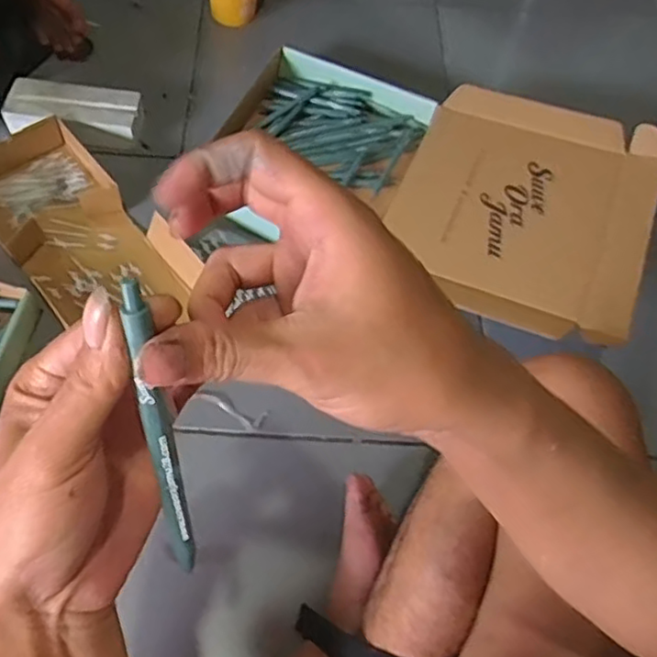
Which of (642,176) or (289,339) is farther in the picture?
(642,176)

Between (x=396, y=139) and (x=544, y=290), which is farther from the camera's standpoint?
(x=396, y=139)

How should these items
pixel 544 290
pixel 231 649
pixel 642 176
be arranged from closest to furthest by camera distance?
pixel 231 649
pixel 544 290
pixel 642 176

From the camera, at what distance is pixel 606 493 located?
285 millimetres

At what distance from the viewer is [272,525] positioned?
0.636 m

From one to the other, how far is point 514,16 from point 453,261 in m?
0.802

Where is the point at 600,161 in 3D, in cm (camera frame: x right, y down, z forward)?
(34.7, -21.7, 87.5)

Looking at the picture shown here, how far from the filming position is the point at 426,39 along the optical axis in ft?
3.469

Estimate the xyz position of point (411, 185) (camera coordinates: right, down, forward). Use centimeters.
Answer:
(10.1, -18.2, 83.2)

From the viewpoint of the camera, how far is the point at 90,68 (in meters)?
0.989

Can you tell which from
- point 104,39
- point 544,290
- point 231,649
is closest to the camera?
point 231,649

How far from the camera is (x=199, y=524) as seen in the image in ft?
2.090

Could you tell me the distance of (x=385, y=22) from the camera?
1.071 meters

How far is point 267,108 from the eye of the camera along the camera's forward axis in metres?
0.947

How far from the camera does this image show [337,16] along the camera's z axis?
1.080 m

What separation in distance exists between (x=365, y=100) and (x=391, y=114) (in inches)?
1.73

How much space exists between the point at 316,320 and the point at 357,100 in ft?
2.671

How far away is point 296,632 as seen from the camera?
615mm

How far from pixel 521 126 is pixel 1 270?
0.703 metres

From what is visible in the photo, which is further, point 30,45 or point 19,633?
point 30,45

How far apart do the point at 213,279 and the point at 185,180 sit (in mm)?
50

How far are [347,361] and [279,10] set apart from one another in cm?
102.7

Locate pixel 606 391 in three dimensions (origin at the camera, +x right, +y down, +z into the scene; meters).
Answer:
(0.210, 0.048, 0.519)
